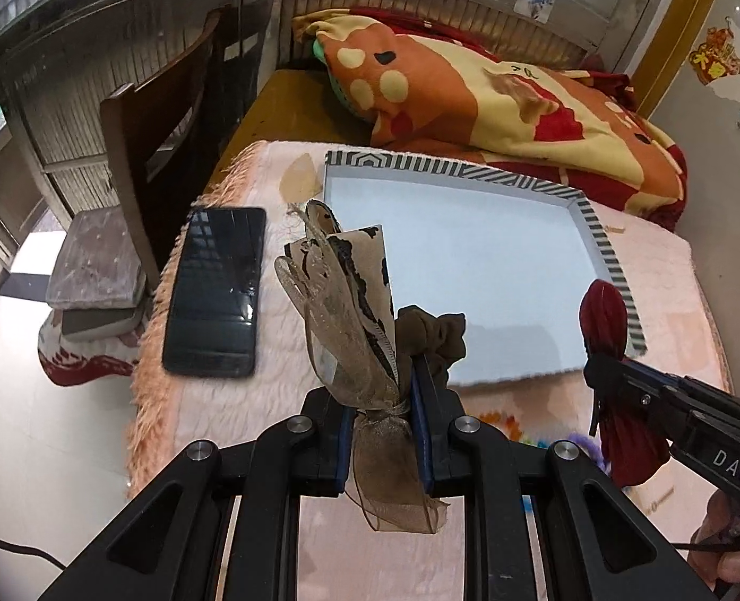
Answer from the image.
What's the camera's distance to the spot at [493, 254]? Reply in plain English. The spot at [493, 254] sits about 31.2 centimeters away.
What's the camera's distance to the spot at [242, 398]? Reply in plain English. The spot at [242, 398] sits about 21.5 centimeters away.
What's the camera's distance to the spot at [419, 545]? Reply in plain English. The spot at [419, 545] sits about 18.3 centimeters away.
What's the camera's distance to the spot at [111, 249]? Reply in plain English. The spot at [111, 249] sits about 52.9 centimeters away.
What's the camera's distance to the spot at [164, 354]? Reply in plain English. The spot at [164, 354] sits about 21.1 centimeters away.
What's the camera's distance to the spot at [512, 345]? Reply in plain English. The spot at [512, 345] sits about 26.9 centimeters away.
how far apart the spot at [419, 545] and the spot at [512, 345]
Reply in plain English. I get 18.4 centimeters.
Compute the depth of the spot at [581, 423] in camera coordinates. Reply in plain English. 24.3 centimeters or so.
